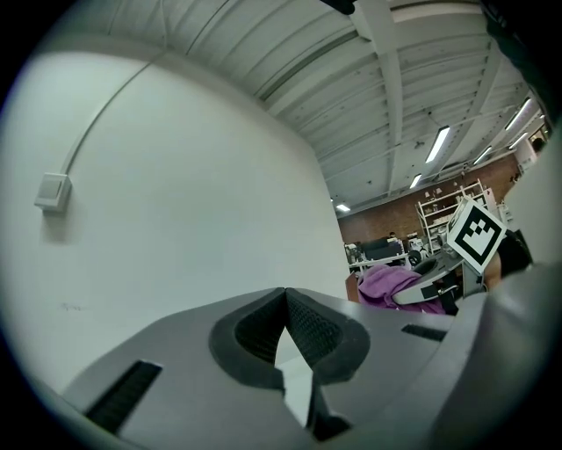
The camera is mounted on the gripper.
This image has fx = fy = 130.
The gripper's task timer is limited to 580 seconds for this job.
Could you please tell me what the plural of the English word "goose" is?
The plural of "goose" is "geese".
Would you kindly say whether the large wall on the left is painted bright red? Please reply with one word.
No
What distance is pixel (370,177) from the camera at? Round it.
about 3.1 m
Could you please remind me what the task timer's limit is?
The task timer's limit is 580 seconds.
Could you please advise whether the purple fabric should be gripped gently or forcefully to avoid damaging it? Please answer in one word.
Gently
I'm checking: the purple cloth at (394,286) further than 0.3 m from the camera? Reply YES or NO.
NO
Find the real distance, not the image one, between the purple cloth at (394,286) and pixel (320,139). Round it.
about 2.1 m
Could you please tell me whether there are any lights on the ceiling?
Yes, there are several lit lights on the ceiling.
